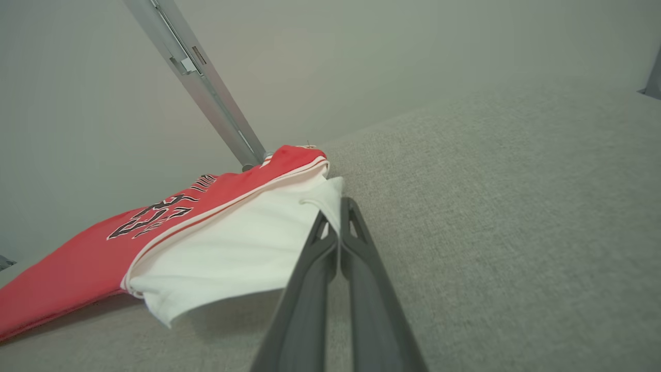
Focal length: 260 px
### Using depth, how far is the point at (402, 75) from the point at (397, 208)? No need to be exact.
The Euclidean distance from the point at (402, 75) to the point at (397, 208) measures 0.45 m.

### distance from camera to the point at (141, 123)? No need to be exact.
Seen from the camera, the point at (141, 123) lies at a depth of 0.56 m.

### From the camera's point of view, how much farther is the point at (397, 208) than the point at (438, 240)? No need to be exact.
Depth-wise, the point at (397, 208) exceeds the point at (438, 240) by 0.03 m.

### Estimate depth: the point at (238, 41). No need to be exact.
The z-distance from the camera to the point at (238, 41) is 0.48 m.

### depth check: the point at (428, 219) beyond the point at (506, 328)? Yes or no?
yes

